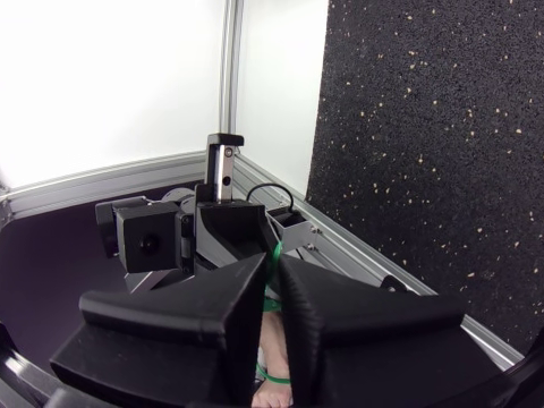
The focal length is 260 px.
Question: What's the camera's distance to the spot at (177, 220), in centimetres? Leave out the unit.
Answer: 18.1

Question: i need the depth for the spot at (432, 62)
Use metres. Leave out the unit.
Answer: 0.228

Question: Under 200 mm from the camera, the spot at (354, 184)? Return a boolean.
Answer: False

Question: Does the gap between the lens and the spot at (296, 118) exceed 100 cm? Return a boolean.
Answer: False

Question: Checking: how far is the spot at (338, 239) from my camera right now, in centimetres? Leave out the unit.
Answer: 41.8

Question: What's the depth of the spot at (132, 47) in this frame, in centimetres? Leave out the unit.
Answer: 49.7

